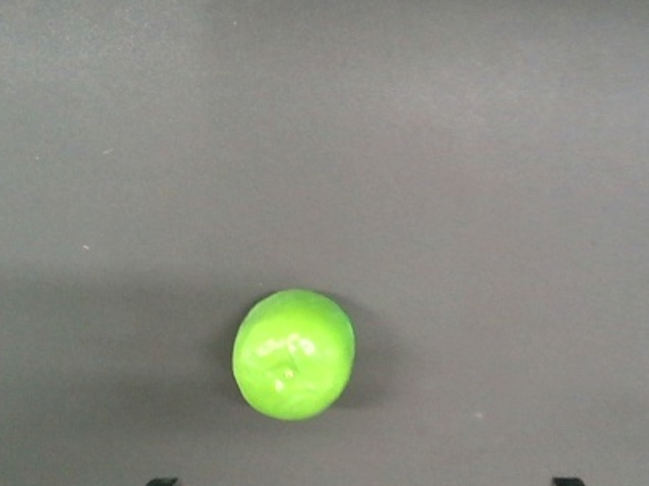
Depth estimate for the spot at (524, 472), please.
44.1cm

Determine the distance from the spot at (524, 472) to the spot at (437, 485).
6.6cm

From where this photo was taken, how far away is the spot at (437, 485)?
44.5cm

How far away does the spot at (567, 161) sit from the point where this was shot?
40.7cm

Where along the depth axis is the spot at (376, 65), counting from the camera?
40.4cm

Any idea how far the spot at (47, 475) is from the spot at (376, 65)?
36.4cm

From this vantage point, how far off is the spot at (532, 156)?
40.8cm

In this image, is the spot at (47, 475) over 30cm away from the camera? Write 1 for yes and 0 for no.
1

